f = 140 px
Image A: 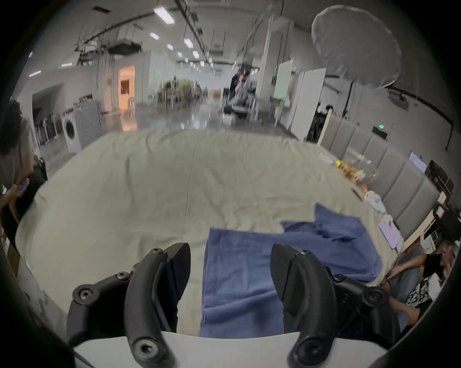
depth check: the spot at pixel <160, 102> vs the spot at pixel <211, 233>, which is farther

spot at pixel <160, 102>

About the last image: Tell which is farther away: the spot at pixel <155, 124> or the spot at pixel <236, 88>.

spot at pixel <236, 88>

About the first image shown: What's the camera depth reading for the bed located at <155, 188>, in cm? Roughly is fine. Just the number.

39

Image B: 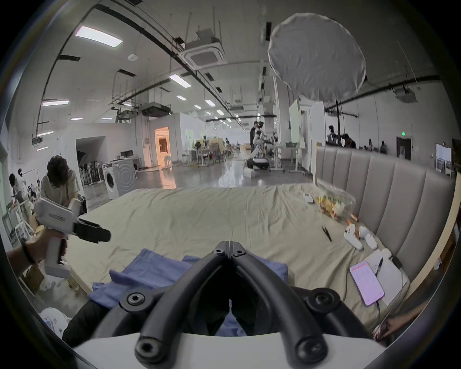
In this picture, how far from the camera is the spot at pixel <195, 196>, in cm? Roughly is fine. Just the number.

103

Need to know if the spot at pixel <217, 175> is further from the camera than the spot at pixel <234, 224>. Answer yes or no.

Yes

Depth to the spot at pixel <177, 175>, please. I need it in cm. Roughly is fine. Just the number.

450

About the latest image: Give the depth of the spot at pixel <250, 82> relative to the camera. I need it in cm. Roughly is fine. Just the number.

612

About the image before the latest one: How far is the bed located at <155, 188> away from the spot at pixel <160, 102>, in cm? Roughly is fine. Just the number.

657

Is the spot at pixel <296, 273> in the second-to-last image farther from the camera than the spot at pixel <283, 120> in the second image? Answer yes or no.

No

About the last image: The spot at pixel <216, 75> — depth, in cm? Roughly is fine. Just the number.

586

